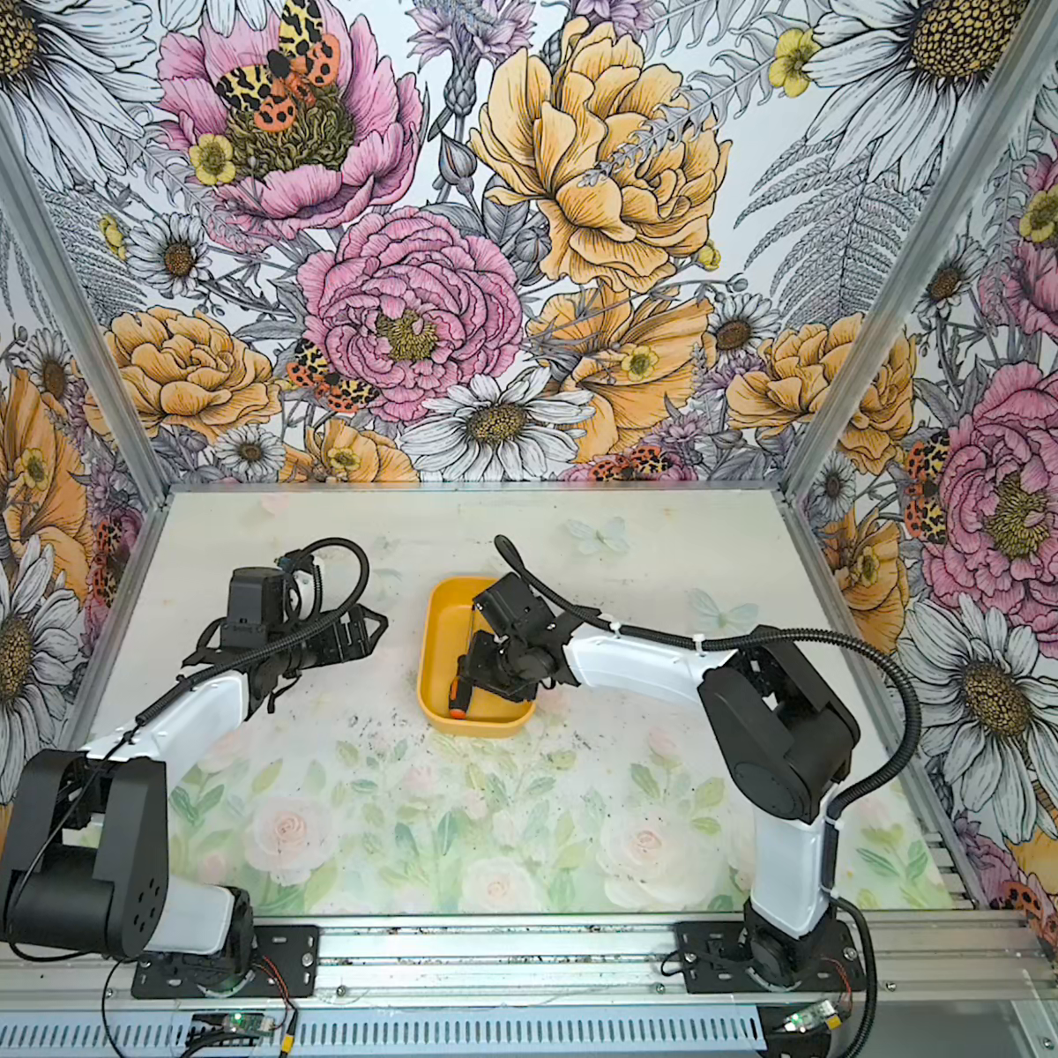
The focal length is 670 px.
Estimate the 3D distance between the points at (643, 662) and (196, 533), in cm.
84.7
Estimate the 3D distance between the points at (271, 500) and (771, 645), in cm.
93.0
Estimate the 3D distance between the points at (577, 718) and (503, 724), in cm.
12.9
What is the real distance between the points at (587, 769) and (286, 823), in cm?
40.2
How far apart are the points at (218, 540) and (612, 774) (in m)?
0.746
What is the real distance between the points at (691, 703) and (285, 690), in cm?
46.2
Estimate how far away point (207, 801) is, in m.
0.872
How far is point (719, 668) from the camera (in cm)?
54.1
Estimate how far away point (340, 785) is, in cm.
88.8
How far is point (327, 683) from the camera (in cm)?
97.7
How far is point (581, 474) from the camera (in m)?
1.275
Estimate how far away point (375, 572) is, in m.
1.126
